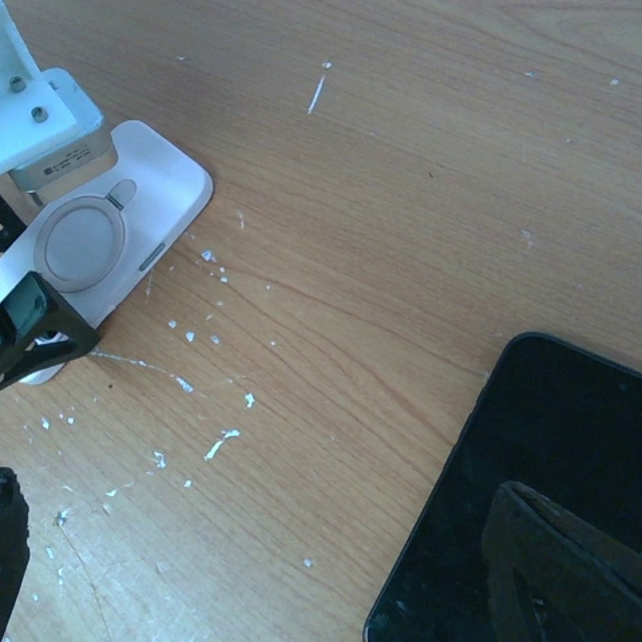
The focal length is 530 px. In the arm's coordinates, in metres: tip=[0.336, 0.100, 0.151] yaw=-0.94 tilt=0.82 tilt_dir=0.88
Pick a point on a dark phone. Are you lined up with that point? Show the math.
Dark phone: pixel (565, 421)
Where the gripper would land if lowered straight down: (344, 490)
Offset right in the image: about 0.087 m
Offset up in the image: about 0.024 m
Image right, in the arm's axes = (cos(yaw), sin(yaw)) = (cos(-0.94), sin(-0.94)) = (0.590, -0.808)
Image up, in the arm's axes = (-sin(yaw), cos(yaw)) = (0.808, 0.590)
Move = offset right * image right + offset up * image up = 0.087 * (0.590, -0.808) + 0.024 * (0.808, 0.590) = (0.071, -0.056) m
New position = tip + move = (0.336, 0.100) + (0.071, -0.056) = (0.407, 0.044) m
Length of the move = sqrt(0.071^2 + (-0.056)^2) = 0.090 m
Lined up (within 0.02 m)? 0.090 >= 0.02, so no
